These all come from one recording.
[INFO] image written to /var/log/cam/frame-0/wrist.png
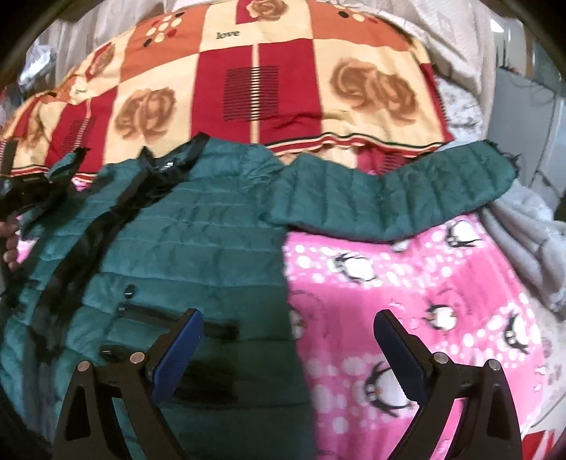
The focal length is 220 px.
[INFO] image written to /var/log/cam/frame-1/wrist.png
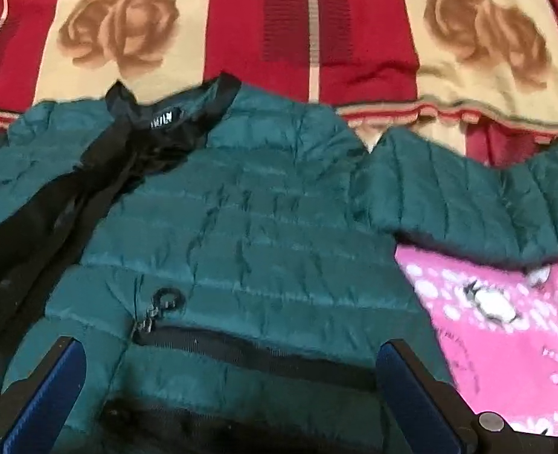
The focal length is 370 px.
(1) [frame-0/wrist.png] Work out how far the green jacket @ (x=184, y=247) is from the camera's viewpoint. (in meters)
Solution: 0.205 m.
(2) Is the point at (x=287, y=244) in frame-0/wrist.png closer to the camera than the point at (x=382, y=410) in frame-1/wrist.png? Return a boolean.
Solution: False
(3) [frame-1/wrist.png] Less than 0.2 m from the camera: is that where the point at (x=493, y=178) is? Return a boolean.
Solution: False
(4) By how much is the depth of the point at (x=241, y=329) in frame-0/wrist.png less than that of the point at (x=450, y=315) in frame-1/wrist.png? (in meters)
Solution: 0.081 m.
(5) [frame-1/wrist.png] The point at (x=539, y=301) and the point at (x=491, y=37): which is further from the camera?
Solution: The point at (x=491, y=37).
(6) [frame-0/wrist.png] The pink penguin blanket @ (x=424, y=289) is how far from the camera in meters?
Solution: 0.236 m.
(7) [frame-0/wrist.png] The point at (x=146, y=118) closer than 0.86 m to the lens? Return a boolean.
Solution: True
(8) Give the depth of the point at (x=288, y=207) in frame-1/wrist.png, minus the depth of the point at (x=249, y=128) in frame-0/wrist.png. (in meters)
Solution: -0.099 m.
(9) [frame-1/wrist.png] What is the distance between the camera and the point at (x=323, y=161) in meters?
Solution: 0.389 m.
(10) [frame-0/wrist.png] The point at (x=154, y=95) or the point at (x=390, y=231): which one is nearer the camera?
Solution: The point at (x=390, y=231).
